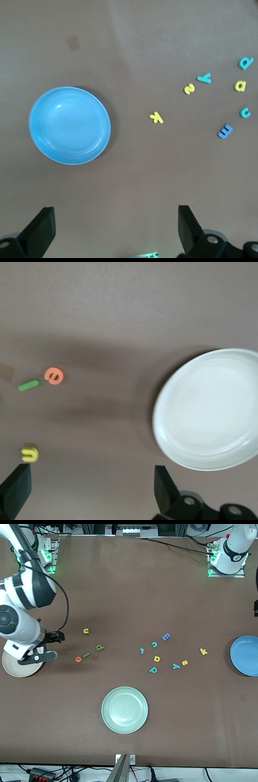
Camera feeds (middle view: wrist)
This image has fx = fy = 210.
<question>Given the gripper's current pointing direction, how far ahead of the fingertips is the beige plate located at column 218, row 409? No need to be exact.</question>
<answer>Approx. 0.17 m.</answer>
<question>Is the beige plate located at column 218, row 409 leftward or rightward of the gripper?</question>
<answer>Right.</answer>
